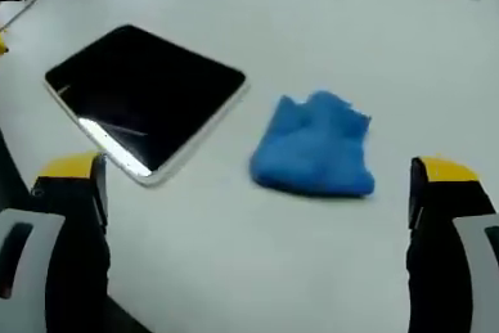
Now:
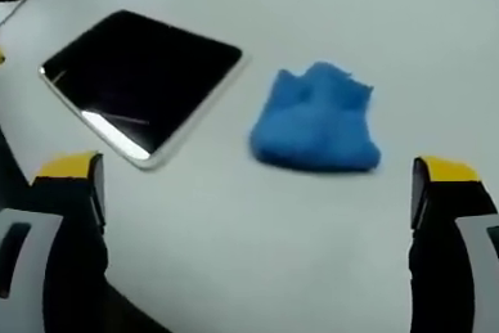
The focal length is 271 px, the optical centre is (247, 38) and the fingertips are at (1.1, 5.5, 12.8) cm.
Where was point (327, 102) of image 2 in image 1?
[326, 130]
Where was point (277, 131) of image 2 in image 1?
[276, 157]
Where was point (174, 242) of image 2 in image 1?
[174, 256]
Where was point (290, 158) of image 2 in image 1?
[288, 183]
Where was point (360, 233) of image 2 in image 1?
[354, 255]
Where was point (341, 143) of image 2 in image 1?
[338, 170]
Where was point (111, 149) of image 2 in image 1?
[113, 164]
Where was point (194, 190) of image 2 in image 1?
[195, 208]
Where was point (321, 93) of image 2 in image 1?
[321, 121]
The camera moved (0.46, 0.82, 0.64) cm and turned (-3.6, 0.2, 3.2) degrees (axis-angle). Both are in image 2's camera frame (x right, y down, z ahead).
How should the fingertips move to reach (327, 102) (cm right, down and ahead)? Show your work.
Same point in image 1: (326, 130)
Lens distortion: small
Without the rotation = (326, 130) rotated by (3.6, -0.2, -3.2) degrees = (328, 107)
Disparity in y = 107 - 102 = 5 px, too small to triangulate
Depth ≈ 20.8 cm
Right of the camera ≈ 6.4 cm
Down from the camera ≈ 5.1 cm
Offset = (right, down, depth) - fingertips = (6.4, 5.1, 20.8) - (1.1, 5.5, 12.8) = (5.3, -0.4, 8.0) cm
Between the fingers? no
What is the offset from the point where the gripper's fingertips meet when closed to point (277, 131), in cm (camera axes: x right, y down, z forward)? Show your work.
Same point in image 1: (276, 157)
Lens distortion: small
Without the rotation = (276, 157) rotated by (3.6, -0.2, -3.2) degrees = (280, 135)
Disparity in y = 135 - 131 = 4 px, too small to triangulate
Depth ≈ 19.0 cm
Right of the camera ≈ 2.2 cm
Down from the camera ≈ 6.9 cm
Offset = (right, down, depth) - fingertips = (2.2, 6.9, 19.0) - (1.1, 5.5, 12.8) = (1.1, 1.4, 6.2) cm
Between the fingers? no
